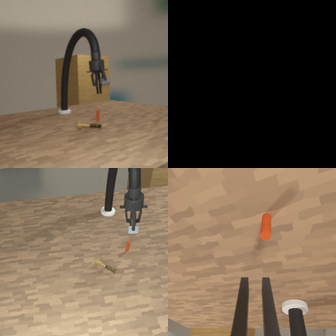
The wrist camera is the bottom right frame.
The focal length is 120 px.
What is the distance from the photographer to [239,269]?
33.7 centimetres

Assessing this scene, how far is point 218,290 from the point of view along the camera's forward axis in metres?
0.430

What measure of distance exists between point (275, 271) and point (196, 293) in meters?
0.329

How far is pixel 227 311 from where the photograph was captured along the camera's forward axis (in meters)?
0.547

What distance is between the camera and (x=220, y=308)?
0.541 m

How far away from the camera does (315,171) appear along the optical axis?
0.555 feet

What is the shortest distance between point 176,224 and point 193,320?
0.661 metres

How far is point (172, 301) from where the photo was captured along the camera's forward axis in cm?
54.9

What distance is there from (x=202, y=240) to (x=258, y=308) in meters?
0.360

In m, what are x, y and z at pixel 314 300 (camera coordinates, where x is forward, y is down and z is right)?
(0.402, 0.165, 0.213)

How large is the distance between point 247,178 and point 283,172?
2.18 inches

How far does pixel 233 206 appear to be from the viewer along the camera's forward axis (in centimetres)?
21.7

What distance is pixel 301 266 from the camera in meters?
0.299

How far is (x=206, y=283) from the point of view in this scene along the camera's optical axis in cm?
40.6

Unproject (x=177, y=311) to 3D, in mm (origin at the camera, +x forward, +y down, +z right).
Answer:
(625, 305, -382)

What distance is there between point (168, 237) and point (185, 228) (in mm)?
63

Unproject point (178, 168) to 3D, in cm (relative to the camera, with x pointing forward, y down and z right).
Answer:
(18.8, -13.0, -11.4)
